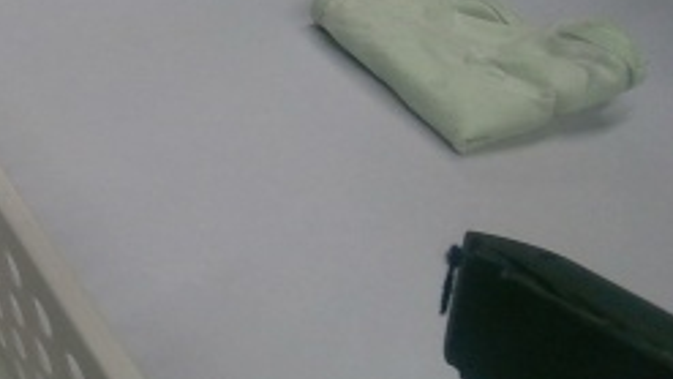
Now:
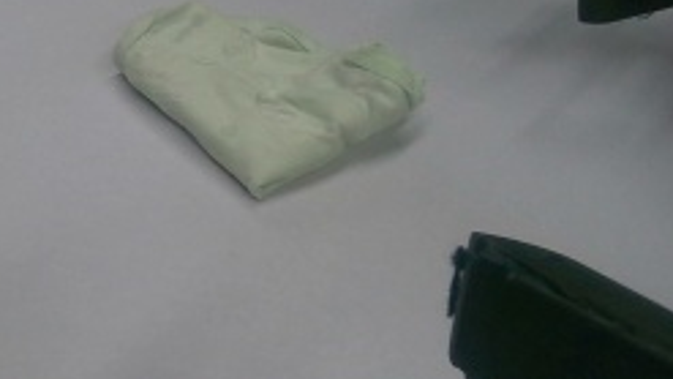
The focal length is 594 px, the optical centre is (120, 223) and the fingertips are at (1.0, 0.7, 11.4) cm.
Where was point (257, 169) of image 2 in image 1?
[466, 123]
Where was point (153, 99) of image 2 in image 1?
[352, 50]
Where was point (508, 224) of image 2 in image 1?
out of view
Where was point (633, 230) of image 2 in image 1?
out of view
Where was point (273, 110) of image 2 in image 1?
[482, 71]
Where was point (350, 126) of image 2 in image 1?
[566, 95]
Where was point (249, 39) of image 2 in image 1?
[448, 6]
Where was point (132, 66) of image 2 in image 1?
[334, 16]
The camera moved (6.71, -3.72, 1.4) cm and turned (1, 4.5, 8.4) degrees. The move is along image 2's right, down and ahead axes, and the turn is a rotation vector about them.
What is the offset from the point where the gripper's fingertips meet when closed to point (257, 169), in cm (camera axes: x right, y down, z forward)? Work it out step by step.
In image 1: (466, 123)
Lens distortion: small
Without the rotation = (466, 123) rotated by (-1, -4.5, -8.4) degrees = (389, 93)
Parallax in x = 389 - 257 = 132 px
Pixels from centre = 389 - 120 = 269 px
Depth = (focal length * move right - pixels from centre * move ahead) / parallax = (594 * 6.71 - 269 * 1.4) / 132 = (3985.74 - 376.6) / 132 = 3609.14 / 132 = 27.3 cm
Right of the camera = (x - centre x) * depth / focal length = (257 - 120) * 27.3 / 594 = 6.3 cm
Down from the camera = (y - centre y) * depth / focal length = (169 - 223) * 27.3 / 594 = -2.5 cm
Offset = (right, down, depth) - fingertips = (6.3, -2.5, 27.3) - (1.0, 0.7, 11.4) = (5.3, -3.2, 15.9) cm
Between the fingers? no
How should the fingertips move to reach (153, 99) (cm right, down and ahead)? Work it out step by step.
In image 1: (352, 50)
Lens distortion: small
Without the rotation = (352, 50) rotated by (-1, -4.5, -8.4) degrees = (273, 38)
Parallax in x = 273 - 153 = 120 px
Pixels from centre = 273 - 120 = 153 px
Depth = (focal length * move right - pixels from centre * move ahead) / parallax = (594 * 6.71 - 153 * 1.4) / 120 = (3985.74 - 214.2) / 120 = 3771.54 / 120 = 31.4 cm
Right of the camera = (x - centre x) * depth / focal length = (153 - 120) * 31.4 / 594 = 1.7 cm
Down from the camera = (y - centre y) * depth / focal length = (99 - 223) * 31.4 / 594 = -6.6 cm
Offset = (right, down, depth) - fingertips = (1.7, -6.6, 31.4) - (1.0, 0.7, 11.4) = (0.7, -7.3, 20.0) cm
Between the fingers? no
